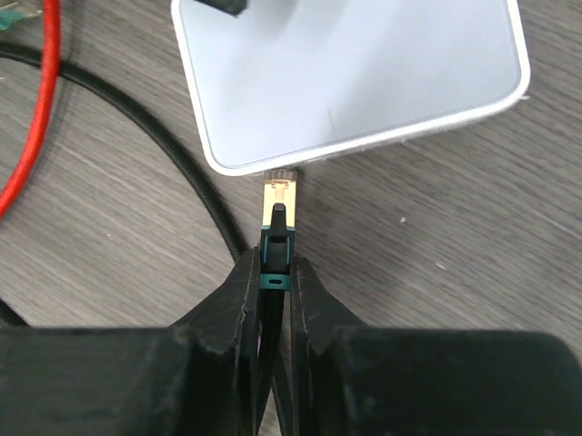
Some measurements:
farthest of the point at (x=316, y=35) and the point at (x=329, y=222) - The point at (x=329, y=222)
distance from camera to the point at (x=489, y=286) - 14.3 centimeters
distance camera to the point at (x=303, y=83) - 12.7 centimeters
